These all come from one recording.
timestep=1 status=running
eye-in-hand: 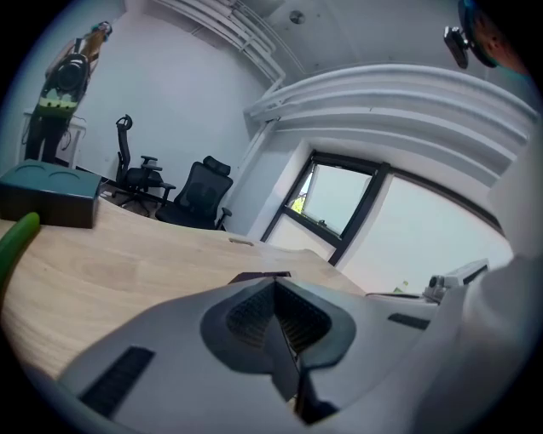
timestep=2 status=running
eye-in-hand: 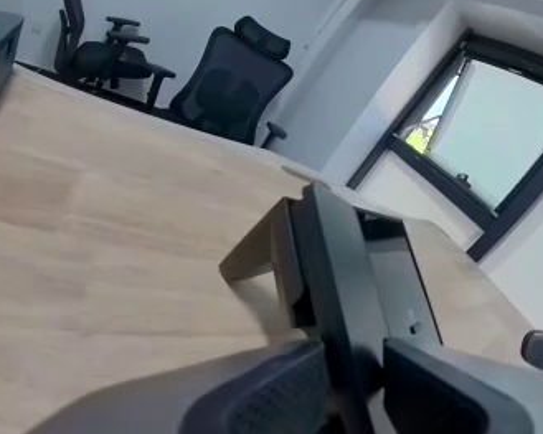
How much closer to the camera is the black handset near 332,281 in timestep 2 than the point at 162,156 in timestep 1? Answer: 1.30 m
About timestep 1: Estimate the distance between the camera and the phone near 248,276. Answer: 0.18 m
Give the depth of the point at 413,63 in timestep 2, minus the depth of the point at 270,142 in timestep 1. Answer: -0.75 m
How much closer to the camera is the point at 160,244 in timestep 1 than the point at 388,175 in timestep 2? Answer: 1.17 m
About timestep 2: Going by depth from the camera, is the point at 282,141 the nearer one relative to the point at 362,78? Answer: no
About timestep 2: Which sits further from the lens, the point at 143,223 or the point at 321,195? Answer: the point at 143,223
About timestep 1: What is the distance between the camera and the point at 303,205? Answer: 1.80 m
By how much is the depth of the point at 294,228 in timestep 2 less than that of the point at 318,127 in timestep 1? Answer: 1.16 m
